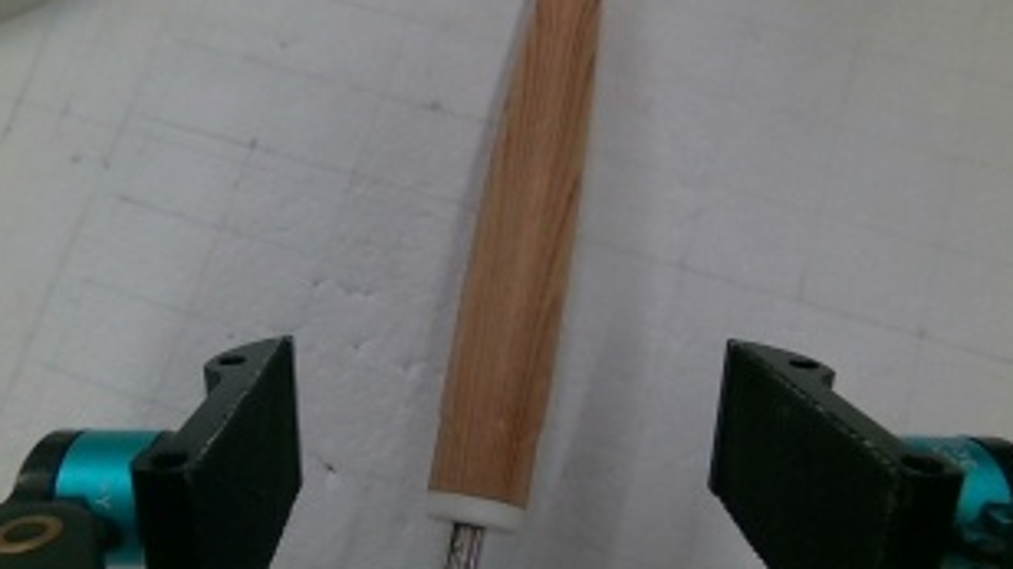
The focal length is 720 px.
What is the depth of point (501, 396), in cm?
11.6
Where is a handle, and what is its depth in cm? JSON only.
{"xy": [524, 231], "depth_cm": 12.4}
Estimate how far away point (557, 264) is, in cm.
12.4
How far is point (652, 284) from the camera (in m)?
0.145
